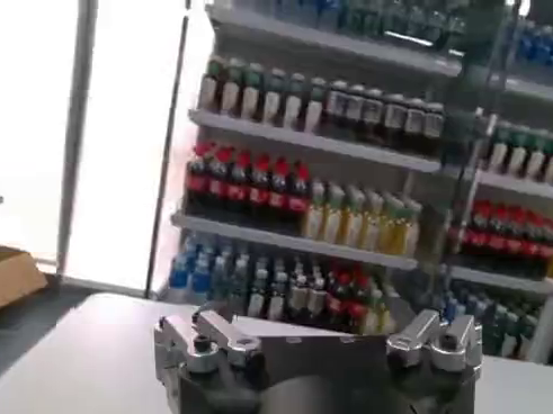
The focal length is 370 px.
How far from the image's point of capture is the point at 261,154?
1.529 m

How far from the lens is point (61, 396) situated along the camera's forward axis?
1.138 feet

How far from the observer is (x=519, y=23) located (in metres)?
1.121

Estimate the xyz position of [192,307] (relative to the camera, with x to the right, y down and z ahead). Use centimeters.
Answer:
(-12.5, 14.9, 55.3)

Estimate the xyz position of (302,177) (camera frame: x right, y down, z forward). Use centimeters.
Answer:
(9.2, -10.5, 131.2)

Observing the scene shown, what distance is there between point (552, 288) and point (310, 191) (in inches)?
33.14

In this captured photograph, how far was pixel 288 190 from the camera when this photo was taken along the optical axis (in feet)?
4.259

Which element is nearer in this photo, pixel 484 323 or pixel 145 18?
pixel 484 323

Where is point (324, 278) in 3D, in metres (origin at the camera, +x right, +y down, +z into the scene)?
(0.184, 0.271, 1.400)

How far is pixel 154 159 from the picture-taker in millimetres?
1896

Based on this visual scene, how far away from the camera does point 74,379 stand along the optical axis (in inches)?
14.65

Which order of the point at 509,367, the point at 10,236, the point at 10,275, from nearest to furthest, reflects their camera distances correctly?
1. the point at 509,367
2. the point at 10,275
3. the point at 10,236

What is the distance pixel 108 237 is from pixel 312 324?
1.209 m

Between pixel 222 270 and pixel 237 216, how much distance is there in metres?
0.195

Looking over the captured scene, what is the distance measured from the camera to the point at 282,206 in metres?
1.288

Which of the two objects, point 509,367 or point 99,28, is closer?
point 509,367

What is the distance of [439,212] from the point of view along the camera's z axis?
1254mm

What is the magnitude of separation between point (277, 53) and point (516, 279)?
4.102 ft

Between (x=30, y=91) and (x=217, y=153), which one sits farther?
(x=30, y=91)

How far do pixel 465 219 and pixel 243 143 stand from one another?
0.894 meters

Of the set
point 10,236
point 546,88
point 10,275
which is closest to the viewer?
point 546,88

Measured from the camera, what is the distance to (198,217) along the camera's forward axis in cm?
127.0

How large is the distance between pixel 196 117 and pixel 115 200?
0.904 metres
